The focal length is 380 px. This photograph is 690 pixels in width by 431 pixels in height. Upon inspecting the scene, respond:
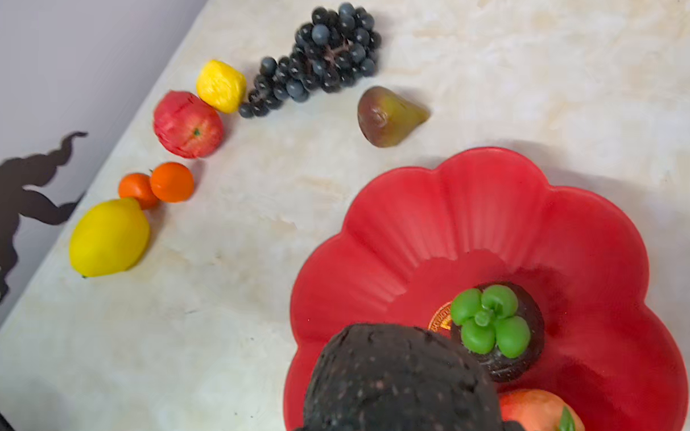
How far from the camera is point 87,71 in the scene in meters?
0.638

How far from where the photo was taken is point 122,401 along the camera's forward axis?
16.53 inches

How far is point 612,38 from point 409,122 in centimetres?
19.6

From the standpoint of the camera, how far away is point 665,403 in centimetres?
17.3

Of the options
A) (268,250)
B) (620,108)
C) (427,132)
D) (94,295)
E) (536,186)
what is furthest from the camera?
(94,295)

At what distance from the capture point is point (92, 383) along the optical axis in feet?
1.474

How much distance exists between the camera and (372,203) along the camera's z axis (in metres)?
0.313

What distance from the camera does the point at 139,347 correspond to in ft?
1.437

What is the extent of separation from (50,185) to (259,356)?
1.534 feet

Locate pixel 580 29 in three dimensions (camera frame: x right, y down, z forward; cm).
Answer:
(22.2, -16.4, 33.3)

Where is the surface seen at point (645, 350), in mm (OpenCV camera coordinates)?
(171, 71, 189)

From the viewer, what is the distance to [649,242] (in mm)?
241

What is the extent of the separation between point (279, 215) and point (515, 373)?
0.277 meters

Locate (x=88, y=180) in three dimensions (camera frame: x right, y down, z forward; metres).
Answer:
(-0.385, -0.048, 0.668)

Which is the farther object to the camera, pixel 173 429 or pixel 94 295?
pixel 94 295

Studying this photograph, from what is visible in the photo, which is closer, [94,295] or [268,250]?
[268,250]

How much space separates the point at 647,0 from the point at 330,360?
0.413 metres

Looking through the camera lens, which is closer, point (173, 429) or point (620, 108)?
point (620, 108)

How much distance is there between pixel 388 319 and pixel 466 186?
120mm

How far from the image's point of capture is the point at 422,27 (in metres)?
0.428

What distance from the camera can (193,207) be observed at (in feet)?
1.597

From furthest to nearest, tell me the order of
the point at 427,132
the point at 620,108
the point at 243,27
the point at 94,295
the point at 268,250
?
the point at 243,27
the point at 94,295
the point at 268,250
the point at 427,132
the point at 620,108

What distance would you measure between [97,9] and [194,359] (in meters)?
0.511
